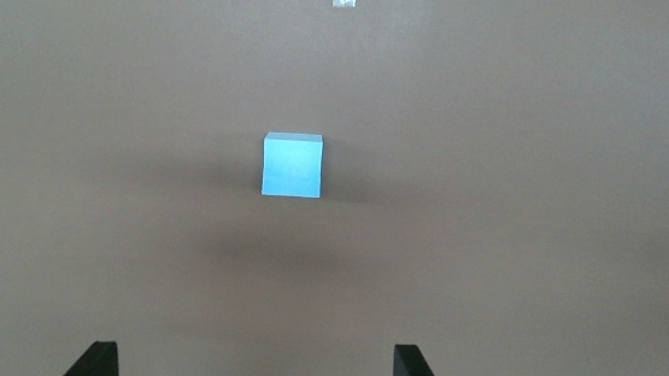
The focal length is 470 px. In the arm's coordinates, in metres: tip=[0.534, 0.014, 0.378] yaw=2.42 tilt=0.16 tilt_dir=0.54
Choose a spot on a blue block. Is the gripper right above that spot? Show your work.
Blue block: at (292, 153)
Where the gripper would land: (291, 161)
Offset right in the picture ≈ 0.001 m
Offset up in the picture ≈ 0.008 m
Picture right, in the arm's axes = (cos(yaw), sin(yaw)) = (cos(2.42), sin(2.42)) = (-0.751, 0.661)
Picture up, in the arm's axes = (-sin(yaw), cos(yaw)) = (-0.661, -0.751)
Move = offset right × picture right + offset up × picture up = 0.001 × (-0.751, 0.661) + 0.008 × (-0.661, -0.751) = (-0.006, -0.005) m
Target = tip + move = (0.534, 0.014) + (-0.006, -0.005) = (0.528, 0.009) m
Distance to move = √((-0.006)² + (-0.005)²) = 0.008 m
Lined up (within 0.02 m)? 0.008 < 0.02, so yes
